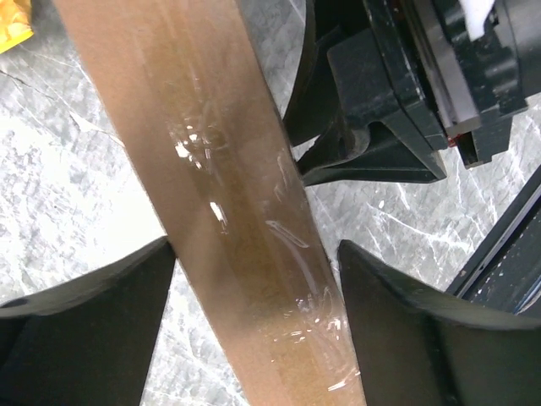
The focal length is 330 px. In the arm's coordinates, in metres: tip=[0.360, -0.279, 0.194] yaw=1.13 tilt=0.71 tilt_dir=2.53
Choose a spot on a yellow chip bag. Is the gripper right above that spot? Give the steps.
Yellow chip bag: at (15, 30)
Spot straight below the gripper: (256, 244)
Gap right in the image: about -0.159 m
Gap up in the image: about 0.121 m
Image right, in the arm's axes = (cos(yaw), sin(yaw)) = (cos(1.13), sin(1.13)) = (0.427, 0.904)
Image up, in the arm's axes = (-sin(yaw), cos(yaw)) = (-0.904, 0.427)
Move = gap right * image right + gap up * image up = -0.159 * (0.427, 0.904) + 0.121 * (-0.904, 0.427) = (-0.177, -0.092) m
Target = tip + move = (0.360, -0.279) + (-0.177, -0.092) = (0.183, -0.371) m
Length of the move = sqrt((-0.177)^2 + (-0.092)^2) = 0.199 m
Lined up (within 0.02 m)? 0.199 >= 0.02, so no
